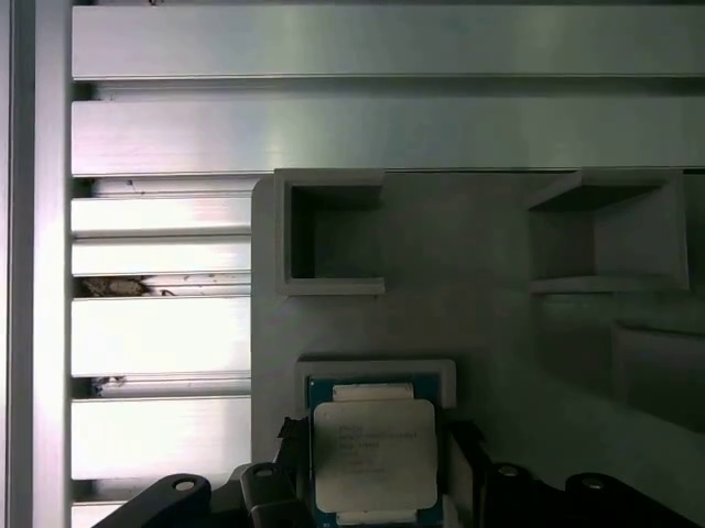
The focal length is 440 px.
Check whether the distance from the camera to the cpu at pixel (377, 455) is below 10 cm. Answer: nope
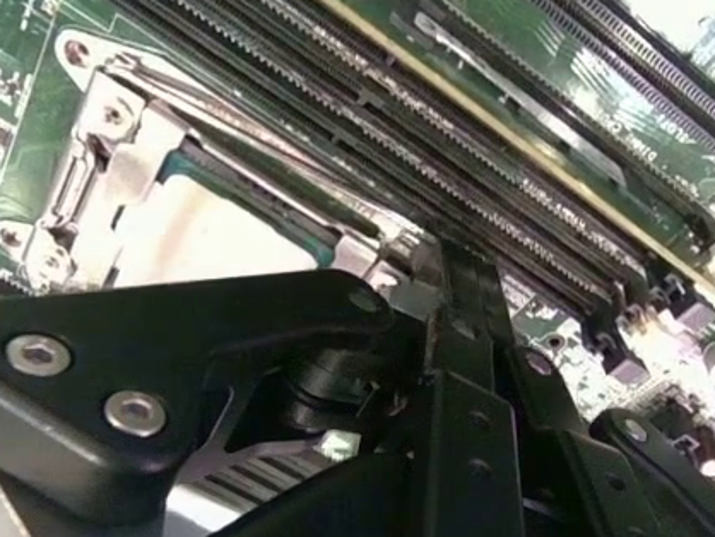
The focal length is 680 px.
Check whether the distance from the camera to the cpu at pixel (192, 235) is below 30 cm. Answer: yep
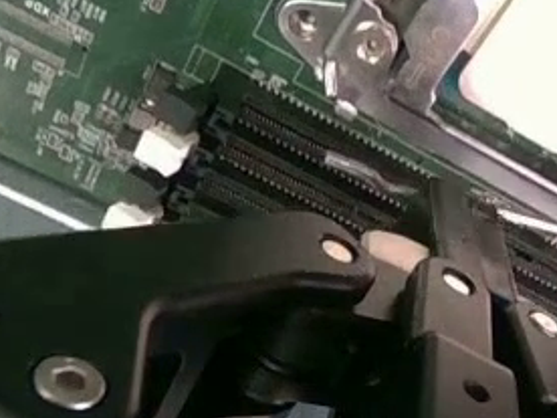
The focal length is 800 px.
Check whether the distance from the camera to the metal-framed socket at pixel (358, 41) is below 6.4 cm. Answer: nope
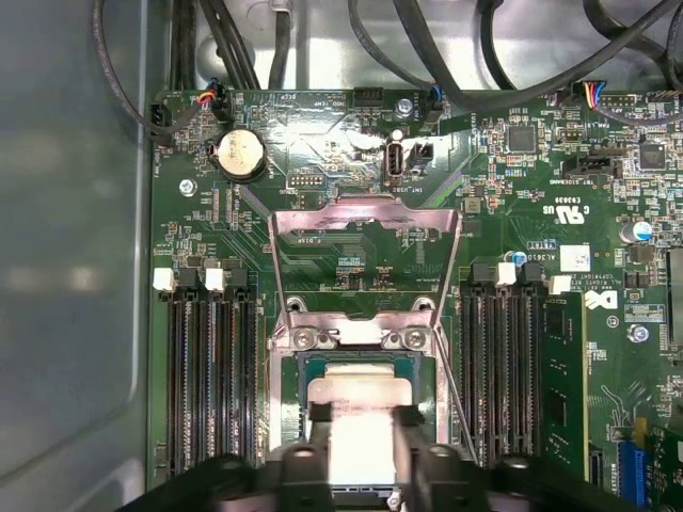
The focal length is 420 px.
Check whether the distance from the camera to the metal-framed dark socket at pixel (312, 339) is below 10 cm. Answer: nope
